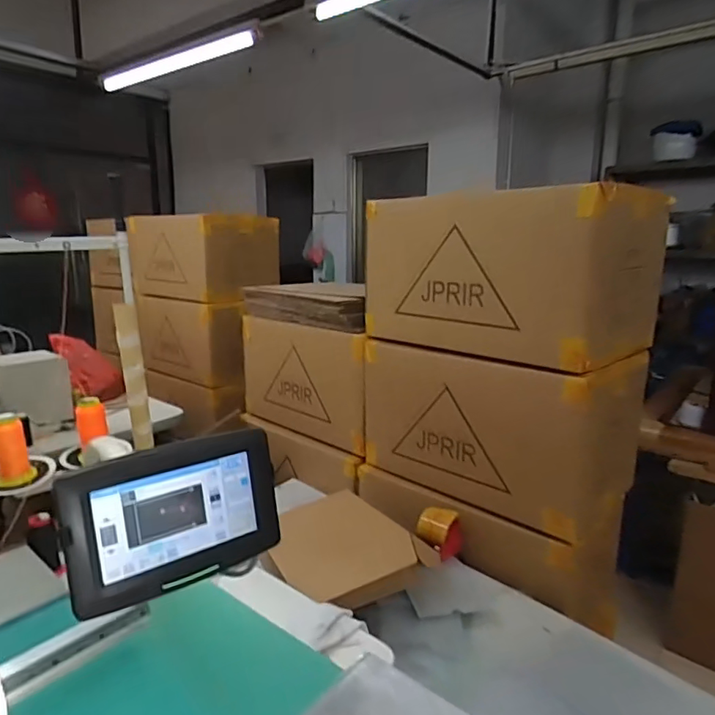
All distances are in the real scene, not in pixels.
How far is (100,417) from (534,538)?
0.92m

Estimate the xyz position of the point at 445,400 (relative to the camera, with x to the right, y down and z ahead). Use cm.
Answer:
(21.4, 10.4, 126.5)

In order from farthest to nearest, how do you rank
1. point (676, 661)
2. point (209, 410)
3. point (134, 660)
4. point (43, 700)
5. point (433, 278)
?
1. point (209, 410)
2. point (676, 661)
3. point (433, 278)
4. point (134, 660)
5. point (43, 700)

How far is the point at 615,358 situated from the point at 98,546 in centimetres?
113.8

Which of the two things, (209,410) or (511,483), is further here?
(209,410)

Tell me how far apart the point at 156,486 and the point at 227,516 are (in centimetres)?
8.4

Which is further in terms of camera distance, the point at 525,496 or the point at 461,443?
the point at 461,443

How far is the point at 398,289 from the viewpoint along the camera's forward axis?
1.33 metres

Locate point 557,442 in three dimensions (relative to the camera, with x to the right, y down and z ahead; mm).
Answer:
(413, 175, 1080)

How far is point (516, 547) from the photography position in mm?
1162

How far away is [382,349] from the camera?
1399 mm

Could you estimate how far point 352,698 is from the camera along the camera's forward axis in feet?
1.84

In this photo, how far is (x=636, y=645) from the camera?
166.0 centimetres

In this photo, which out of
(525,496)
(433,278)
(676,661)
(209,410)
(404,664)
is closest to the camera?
(404,664)

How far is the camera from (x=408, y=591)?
3.375 ft

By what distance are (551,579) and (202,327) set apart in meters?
1.62

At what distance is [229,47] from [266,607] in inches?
85.57

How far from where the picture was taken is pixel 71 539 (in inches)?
18.09

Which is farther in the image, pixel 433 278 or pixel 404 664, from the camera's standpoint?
pixel 433 278

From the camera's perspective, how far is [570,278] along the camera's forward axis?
973mm

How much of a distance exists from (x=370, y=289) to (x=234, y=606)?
909mm

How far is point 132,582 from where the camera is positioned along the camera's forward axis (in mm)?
489

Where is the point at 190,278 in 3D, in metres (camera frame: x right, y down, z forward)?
(-0.702, -0.332, 2.197)
